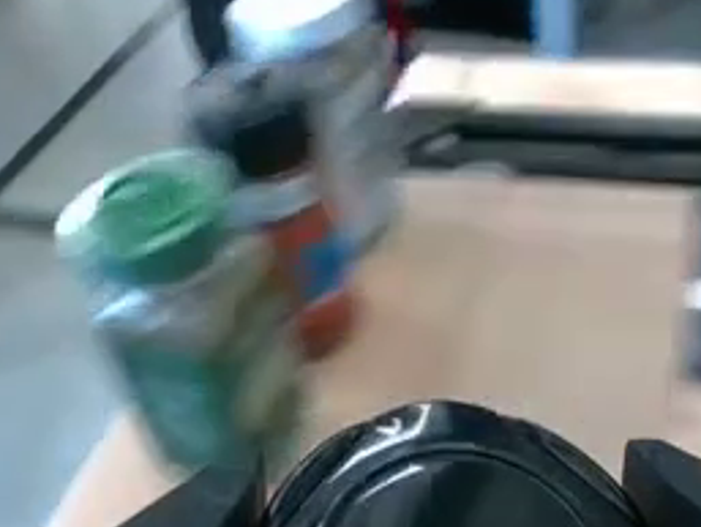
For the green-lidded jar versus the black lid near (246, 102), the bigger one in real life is the green-lidded jar.
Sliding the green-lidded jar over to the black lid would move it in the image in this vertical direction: up.
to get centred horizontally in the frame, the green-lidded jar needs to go right.
